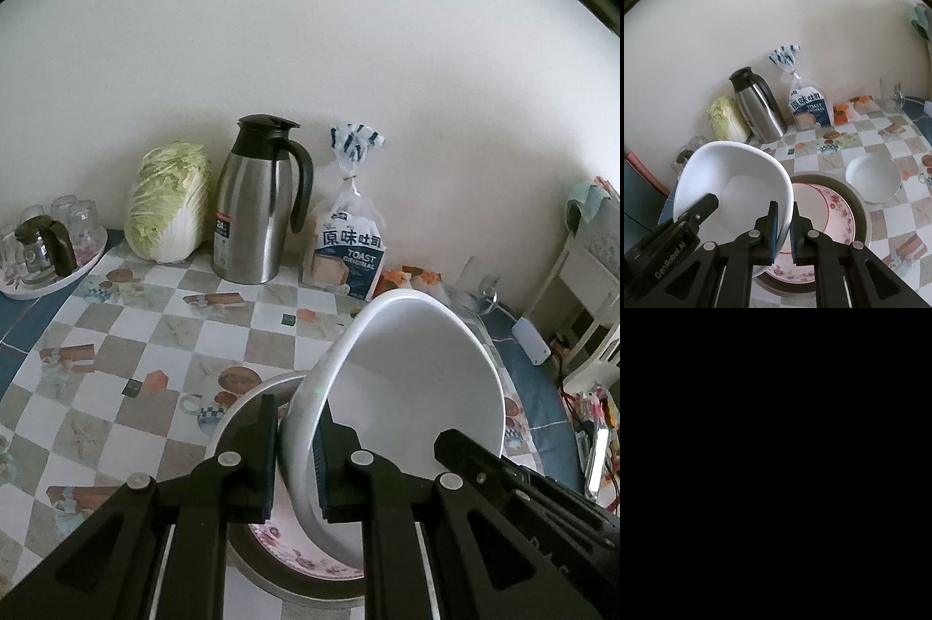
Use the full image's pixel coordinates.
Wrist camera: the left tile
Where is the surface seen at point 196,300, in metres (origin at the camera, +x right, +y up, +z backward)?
(-0.176, 0.015, -0.434)

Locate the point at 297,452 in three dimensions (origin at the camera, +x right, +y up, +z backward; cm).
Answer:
(-0.3, -3.9, -7.4)

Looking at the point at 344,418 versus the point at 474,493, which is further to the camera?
the point at 344,418

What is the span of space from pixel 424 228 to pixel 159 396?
0.573 meters

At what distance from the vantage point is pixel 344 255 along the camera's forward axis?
1.569 ft

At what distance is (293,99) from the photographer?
41.9 cm

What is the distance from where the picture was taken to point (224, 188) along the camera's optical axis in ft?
1.348

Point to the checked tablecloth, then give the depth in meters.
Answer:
(140, 334), 0.356 meters

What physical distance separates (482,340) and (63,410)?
2.354 ft

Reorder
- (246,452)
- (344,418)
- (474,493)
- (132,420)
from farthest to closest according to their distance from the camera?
(132,420), (344,418), (246,452), (474,493)

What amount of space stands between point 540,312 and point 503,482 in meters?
0.860

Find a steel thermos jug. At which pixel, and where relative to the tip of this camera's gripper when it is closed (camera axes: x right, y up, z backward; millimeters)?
[254, 200], offset (-73, 209, -290)

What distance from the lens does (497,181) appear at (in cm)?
50.1

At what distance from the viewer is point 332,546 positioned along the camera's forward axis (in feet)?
0.227

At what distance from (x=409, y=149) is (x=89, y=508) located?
70.9 cm

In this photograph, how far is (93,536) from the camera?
0.037 meters

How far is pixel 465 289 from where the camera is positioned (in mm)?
595

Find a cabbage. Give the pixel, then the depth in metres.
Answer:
(168, 205), 0.393 metres

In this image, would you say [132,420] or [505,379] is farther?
[505,379]

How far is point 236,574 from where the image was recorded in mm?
175
